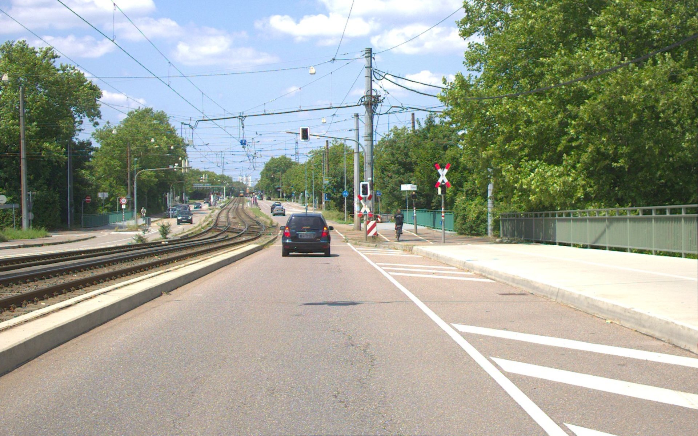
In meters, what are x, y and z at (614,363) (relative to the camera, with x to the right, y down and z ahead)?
(2.56, 1.42, 11.86)

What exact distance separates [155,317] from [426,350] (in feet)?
16.4

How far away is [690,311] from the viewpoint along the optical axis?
14.7 metres

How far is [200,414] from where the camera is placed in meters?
8.92

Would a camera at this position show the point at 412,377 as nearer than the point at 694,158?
Yes

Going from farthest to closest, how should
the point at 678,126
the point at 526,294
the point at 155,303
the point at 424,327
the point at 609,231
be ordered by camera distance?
the point at 678,126, the point at 609,231, the point at 526,294, the point at 155,303, the point at 424,327

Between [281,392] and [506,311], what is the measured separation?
8425 mm

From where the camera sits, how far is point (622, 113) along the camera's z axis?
148 ft

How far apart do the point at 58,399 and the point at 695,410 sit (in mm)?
4795

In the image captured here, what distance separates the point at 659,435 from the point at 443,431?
4.67ft

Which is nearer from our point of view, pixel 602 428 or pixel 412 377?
pixel 602 428

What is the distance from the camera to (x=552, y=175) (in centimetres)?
4464

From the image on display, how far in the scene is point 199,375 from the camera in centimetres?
1101

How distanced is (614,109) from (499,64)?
710cm

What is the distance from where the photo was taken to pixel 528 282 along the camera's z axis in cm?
2406

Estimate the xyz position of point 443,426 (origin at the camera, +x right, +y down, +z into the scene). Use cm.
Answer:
(66, 143, 844)

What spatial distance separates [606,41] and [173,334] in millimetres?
34191

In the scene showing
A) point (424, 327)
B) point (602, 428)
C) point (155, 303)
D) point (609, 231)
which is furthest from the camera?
point (609, 231)

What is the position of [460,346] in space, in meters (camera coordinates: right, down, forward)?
(1.22, 1.41, 13.34)

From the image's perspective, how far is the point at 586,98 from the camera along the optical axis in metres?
45.6

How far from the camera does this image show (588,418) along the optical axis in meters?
8.86

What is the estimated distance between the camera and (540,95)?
1824 inches

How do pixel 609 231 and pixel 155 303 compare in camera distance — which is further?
pixel 609 231
